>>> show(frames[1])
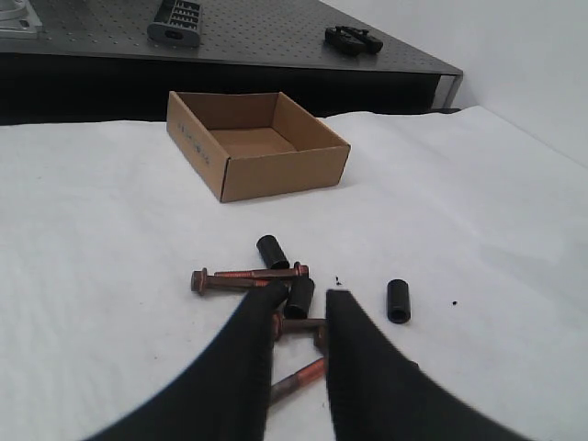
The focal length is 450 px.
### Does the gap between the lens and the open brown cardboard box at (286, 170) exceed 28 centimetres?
Yes.

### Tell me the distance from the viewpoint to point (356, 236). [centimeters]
43.6

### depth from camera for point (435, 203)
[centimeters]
52.8

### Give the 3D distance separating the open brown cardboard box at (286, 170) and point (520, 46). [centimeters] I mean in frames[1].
58.5

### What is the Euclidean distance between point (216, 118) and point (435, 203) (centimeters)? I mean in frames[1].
27.6

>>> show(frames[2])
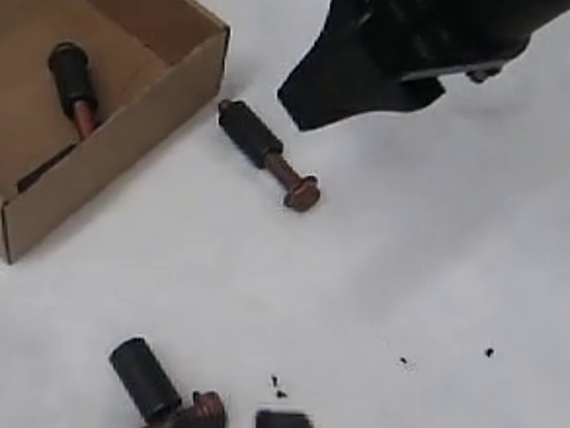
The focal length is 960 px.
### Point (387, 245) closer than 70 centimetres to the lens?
Yes.

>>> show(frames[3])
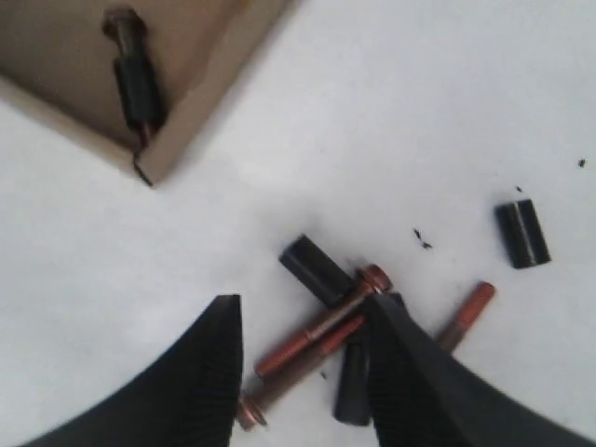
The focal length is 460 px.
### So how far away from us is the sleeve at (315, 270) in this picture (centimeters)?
21.4

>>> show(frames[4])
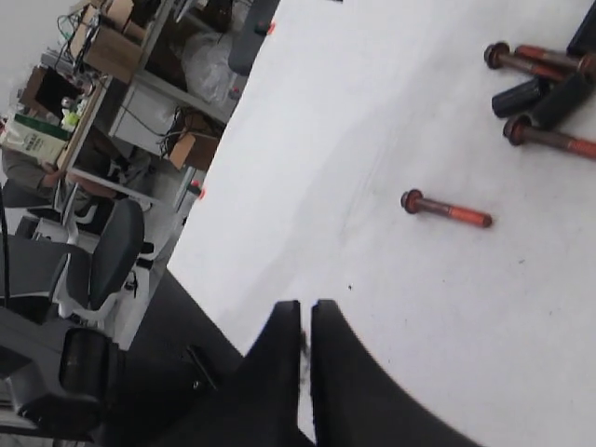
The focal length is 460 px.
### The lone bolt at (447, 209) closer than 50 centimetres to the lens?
Yes.

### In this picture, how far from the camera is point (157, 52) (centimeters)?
236.6

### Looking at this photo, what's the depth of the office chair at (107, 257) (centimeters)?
221.6

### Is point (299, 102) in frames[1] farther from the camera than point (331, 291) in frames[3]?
Yes.

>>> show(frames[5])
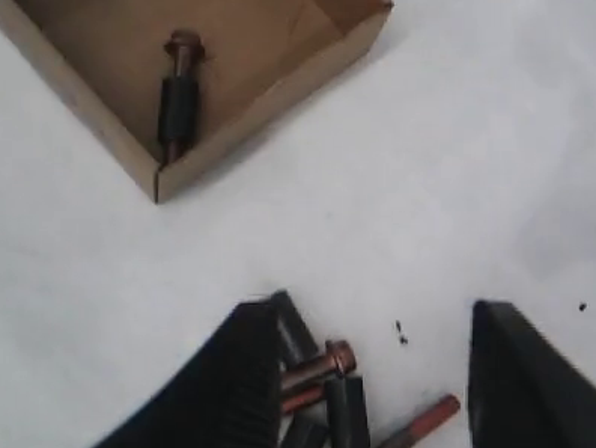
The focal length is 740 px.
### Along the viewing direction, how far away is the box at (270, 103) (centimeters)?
35.3

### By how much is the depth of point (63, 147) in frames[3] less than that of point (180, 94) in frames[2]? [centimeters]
23.4

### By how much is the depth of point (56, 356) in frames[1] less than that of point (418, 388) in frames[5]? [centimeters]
9.9

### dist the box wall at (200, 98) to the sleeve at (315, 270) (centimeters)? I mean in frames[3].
10.2

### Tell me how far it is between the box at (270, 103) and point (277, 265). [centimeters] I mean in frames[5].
7.8

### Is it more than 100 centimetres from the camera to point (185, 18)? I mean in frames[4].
Yes.

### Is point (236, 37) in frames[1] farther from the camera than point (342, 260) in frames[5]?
Yes.

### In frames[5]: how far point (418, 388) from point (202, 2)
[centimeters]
22.7

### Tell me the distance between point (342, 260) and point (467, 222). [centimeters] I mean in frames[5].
7.3

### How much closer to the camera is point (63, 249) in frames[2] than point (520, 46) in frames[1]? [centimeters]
36.5

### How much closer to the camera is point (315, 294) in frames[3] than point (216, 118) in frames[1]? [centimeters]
32.8

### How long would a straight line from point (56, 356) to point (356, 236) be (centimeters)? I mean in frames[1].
26.7

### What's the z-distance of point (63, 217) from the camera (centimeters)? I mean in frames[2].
43.8

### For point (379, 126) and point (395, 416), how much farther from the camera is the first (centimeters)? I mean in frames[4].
36.5

